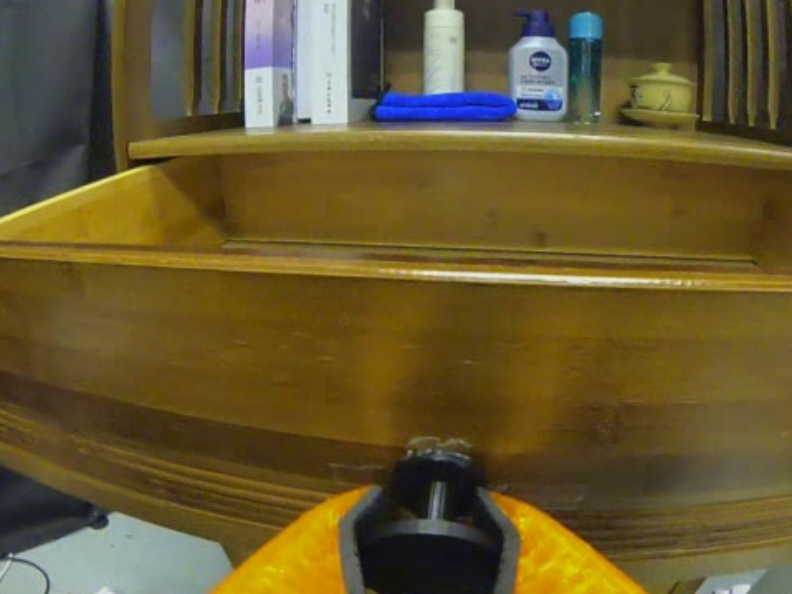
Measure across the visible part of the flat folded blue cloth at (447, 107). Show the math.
Physical span ≈ 13.4 cm
Endpoints: (374, 107), (518, 107)
Apparent span = 518 - 374 = 144 px
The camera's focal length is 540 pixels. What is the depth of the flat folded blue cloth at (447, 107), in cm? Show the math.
Distance = focal length · physical span / apparent span = 540 · 13.4 / 144 = 50.2 cm
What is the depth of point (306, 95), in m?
0.478
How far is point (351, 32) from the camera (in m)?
0.432
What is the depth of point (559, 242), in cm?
43.9
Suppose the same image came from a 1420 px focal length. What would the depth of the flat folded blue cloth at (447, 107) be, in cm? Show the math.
Distance = focal length · physical span / apparent span = 1420 · 13.4 / 144 = 132.1 cm
